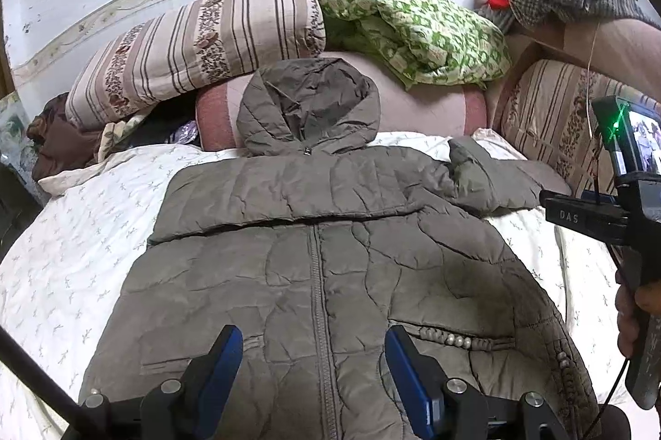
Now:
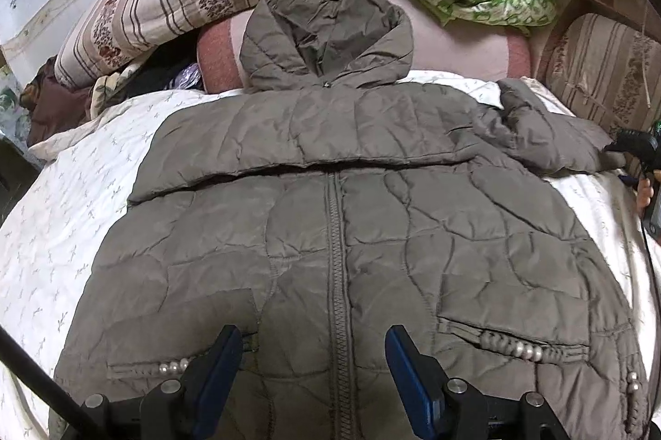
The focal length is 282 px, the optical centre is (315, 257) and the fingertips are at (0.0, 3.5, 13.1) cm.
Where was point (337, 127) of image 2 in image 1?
[317, 189]
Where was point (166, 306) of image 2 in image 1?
[192, 319]
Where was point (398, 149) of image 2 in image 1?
[362, 206]
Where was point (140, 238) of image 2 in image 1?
[165, 270]
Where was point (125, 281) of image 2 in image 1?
[154, 302]
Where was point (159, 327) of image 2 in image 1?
[188, 333]
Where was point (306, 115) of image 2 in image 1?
[294, 179]
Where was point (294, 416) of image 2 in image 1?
[292, 386]
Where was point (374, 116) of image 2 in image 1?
[345, 179]
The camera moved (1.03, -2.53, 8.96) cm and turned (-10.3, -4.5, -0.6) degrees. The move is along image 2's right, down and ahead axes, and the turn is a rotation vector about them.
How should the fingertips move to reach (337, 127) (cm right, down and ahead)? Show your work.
Match in image 1: (317, 189)
Lens distortion: small
Corrected for the turn = (317, 189) rotated by (10.3, 4.5, 0.6) degrees = (341, 132)
Parallax in y = 132 - 127 = 5 px, too small to triangulate
Estimated depth ≈ 27.8 cm
Right of the camera ≈ 2.4 cm
Down from the camera ≈ -14.0 cm
Offset = (right, down, depth) - fingertips = (2.4, -14.0, 27.8) - (0.0, 3.5, 13.1) = (2.4, -17.5, 14.7) cm
Would the fingertips close on that exact spot? no
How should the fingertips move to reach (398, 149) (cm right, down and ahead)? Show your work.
Match in image 1: (362, 206)
Lens distortion: small
Corrected for the turn = (362, 206) rotated by (10.3, 4.5, 0.6) degrees = (389, 151)
Parallax in x = 389 - 398 = -9 px, too small to triangulate
Estimated depth ≈ 26.4 cm
Right of the camera ≈ 8.5 cm
Down from the camera ≈ -11.1 cm
Offset = (right, down, depth) - fingertips = (8.5, -11.1, 26.4) - (0.0, 3.5, 13.1) = (8.5, -14.6, 13.3) cm
Would the fingertips close on that exact spot? no
